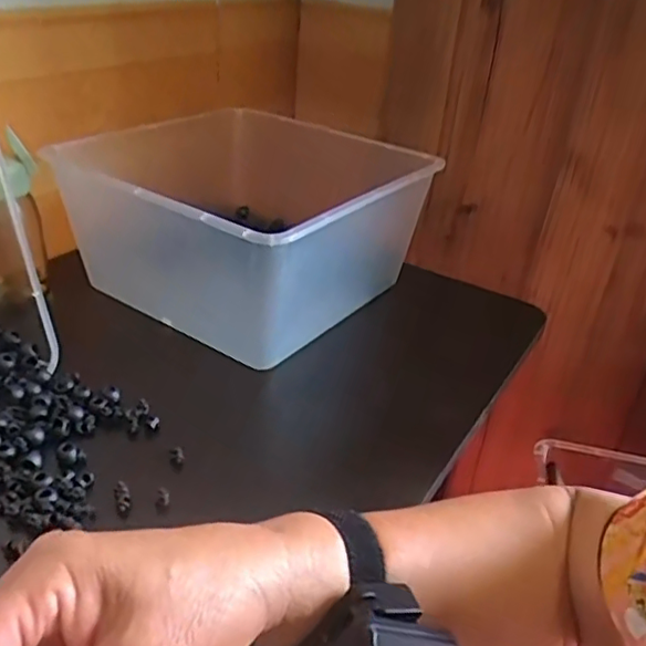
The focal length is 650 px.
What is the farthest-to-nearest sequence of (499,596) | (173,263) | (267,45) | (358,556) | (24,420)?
(267,45) → (173,263) → (24,420) → (499,596) → (358,556)

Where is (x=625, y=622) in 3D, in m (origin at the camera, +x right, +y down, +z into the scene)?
(0.129, 0.128, 0.277)

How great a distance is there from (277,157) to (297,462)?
370mm

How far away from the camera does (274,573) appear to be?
0.246 meters

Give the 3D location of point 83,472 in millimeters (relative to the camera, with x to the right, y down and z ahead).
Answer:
(-165, 103, 445)

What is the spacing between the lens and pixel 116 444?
0.486 m

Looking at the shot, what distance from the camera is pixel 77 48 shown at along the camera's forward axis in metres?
0.665

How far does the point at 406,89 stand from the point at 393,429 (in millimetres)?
411

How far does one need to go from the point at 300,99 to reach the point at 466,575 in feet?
2.871

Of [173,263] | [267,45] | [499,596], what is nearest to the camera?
[499,596]

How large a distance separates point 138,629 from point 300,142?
64.3 cm

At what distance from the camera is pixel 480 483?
91.2 centimetres

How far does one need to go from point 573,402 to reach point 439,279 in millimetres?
320

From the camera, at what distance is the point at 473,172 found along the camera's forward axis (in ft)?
2.558

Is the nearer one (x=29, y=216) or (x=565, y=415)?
(x=29, y=216)

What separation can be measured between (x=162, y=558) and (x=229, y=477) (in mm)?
522

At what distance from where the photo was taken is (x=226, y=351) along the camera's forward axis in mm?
587

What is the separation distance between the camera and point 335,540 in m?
0.276

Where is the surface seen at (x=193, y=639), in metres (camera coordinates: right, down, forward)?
(-0.043, 0.105, 0.213)

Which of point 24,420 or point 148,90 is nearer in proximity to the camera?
point 24,420

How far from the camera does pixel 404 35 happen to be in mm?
734

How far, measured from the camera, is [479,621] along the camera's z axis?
30.8 centimetres

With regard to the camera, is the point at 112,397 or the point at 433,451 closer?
the point at 112,397
